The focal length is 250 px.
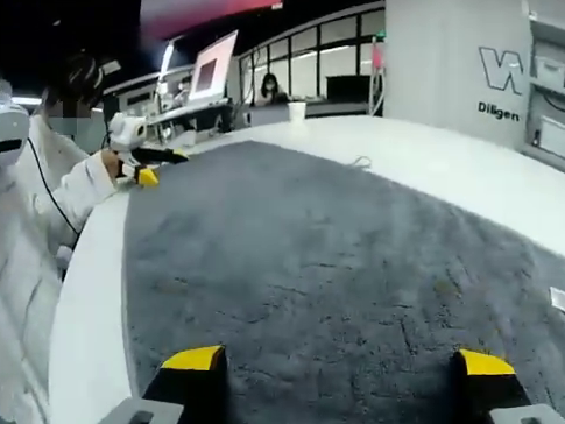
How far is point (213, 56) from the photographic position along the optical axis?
75.3 cm

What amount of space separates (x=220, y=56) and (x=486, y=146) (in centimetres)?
95.1

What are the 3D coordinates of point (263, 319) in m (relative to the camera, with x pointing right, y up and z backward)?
(-0.013, -0.063, -0.137)

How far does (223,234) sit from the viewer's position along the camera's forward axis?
9.12 inches

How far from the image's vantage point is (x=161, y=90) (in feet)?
17.686

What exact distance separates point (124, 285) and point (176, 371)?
0.139 meters

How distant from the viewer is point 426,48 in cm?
193.0

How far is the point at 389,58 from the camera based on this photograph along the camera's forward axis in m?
2.308

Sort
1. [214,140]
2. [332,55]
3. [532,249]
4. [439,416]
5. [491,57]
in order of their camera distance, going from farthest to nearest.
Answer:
[332,55]
[491,57]
[214,140]
[532,249]
[439,416]

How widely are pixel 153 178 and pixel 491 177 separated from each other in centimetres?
62.5

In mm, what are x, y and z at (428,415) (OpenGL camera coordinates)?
(60, -90, -66)

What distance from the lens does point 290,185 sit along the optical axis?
1.048ft

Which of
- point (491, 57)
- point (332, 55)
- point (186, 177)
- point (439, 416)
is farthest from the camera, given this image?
point (332, 55)

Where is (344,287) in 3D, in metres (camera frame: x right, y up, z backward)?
(0.040, -0.049, -0.152)

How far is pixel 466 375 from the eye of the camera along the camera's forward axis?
0.060 metres

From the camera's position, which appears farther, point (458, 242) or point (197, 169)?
point (197, 169)

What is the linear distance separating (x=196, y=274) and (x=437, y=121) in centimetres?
286.9

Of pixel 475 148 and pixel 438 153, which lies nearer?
pixel 438 153

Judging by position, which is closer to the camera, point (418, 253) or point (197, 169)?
point (418, 253)

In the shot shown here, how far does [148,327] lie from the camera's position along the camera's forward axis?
138mm

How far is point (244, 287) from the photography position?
16.5 cm

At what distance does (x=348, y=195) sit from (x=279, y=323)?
0.187 metres

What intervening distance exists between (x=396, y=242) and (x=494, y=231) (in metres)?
0.117
